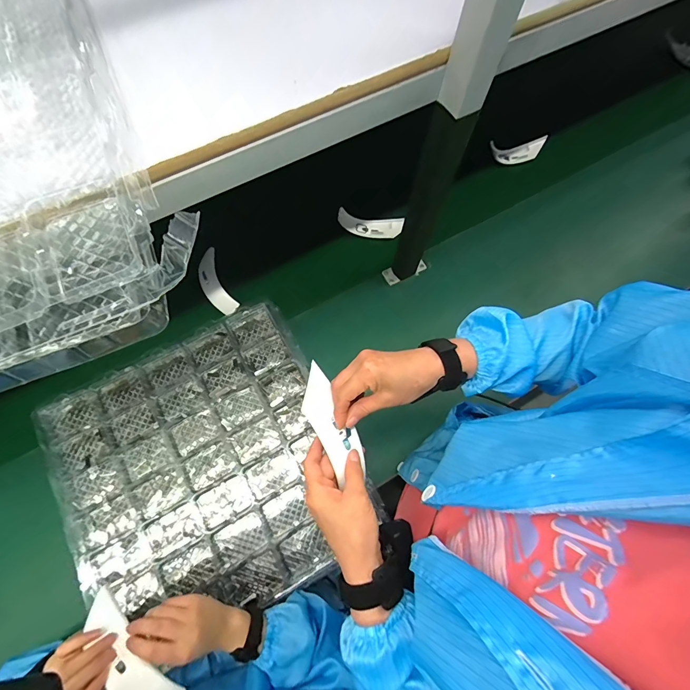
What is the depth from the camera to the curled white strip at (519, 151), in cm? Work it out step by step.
Edge pixels: (489, 144), (547, 138)
Physical span parallel to the image plane ≈ 15.3 cm
Span in the image = √((547 - 489)² + (144 - 138)²) = 58 px
Focal length ≈ 350 px
Depth = focal length · physical span / span in the image = 350 · 15.3 / 58 = 92.3 cm
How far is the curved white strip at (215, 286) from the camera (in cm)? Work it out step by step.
Edge pixels: (204, 253), (232, 314)
Physical span parallel to the image plane ≈ 14.7 cm
Span in the image = √((232 - 204)² + (314 - 253)²) = 67 px
Depth = focal length · physical span / span in the image = 350 · 14.7 / 67 = 76.8 cm
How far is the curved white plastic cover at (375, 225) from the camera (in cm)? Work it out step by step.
Edge pixels: (337, 219), (402, 230)
Physical span parallel to the image plane ≈ 15.8 cm
Span in the image = √((402 - 337)² + (230 - 219)²) = 66 px
Depth = focal length · physical span / span in the image = 350 · 15.8 / 66 = 83.8 cm
